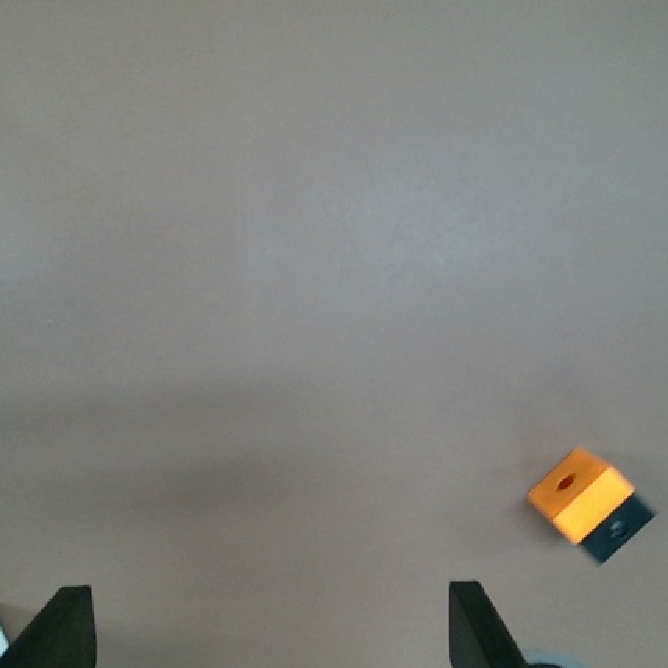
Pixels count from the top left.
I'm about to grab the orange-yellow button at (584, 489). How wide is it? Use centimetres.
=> About 7.3 centimetres, judging by the image.
